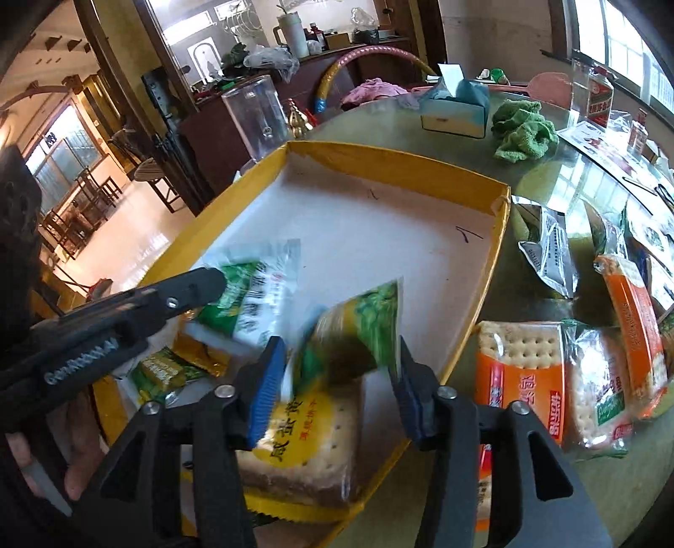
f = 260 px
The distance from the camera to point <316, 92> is 95.8 centimetres.
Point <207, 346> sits 14.7 centimetres from the camera.
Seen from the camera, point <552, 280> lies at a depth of 13.6 centimetres.
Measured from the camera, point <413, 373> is 8.8 centimetres away.
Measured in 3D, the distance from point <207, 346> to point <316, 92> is 120.2 centimetres.
